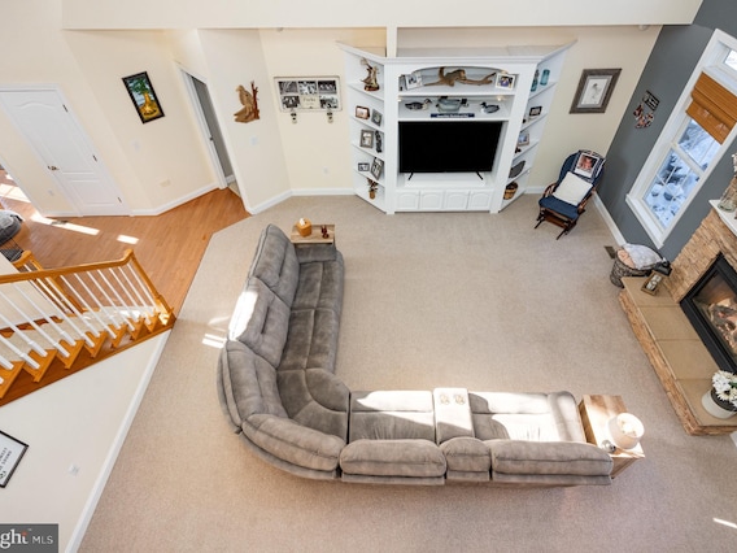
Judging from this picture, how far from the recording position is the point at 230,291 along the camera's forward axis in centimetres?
520

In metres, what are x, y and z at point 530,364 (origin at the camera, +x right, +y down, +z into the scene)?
(1.75, 0.95, 4.27)

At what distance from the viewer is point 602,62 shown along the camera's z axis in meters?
5.10

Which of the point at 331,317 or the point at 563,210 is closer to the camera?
the point at 331,317

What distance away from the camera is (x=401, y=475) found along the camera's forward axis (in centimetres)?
297

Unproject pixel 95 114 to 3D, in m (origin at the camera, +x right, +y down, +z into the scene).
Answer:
(-3.62, -2.15, 5.49)

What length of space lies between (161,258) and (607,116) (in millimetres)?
6659

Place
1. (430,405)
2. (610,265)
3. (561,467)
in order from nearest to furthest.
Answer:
(561,467) → (430,405) → (610,265)

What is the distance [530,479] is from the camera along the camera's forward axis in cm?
291

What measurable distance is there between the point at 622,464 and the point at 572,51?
479cm

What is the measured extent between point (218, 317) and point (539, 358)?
12.3 feet

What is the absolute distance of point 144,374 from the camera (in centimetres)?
428

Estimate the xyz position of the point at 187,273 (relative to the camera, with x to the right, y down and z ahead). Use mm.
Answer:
(-2431, -43, 5516)

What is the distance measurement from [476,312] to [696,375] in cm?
221

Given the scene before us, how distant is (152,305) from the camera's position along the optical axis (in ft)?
15.6

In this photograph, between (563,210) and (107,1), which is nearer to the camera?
(107,1)

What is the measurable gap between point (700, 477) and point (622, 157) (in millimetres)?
4118

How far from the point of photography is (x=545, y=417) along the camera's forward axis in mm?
3504

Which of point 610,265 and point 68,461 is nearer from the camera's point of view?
point 68,461

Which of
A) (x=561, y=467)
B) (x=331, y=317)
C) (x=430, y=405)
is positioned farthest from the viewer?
(x=331, y=317)

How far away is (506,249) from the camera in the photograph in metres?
5.60

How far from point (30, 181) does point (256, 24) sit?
4340 mm

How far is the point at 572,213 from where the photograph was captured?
17.8 feet
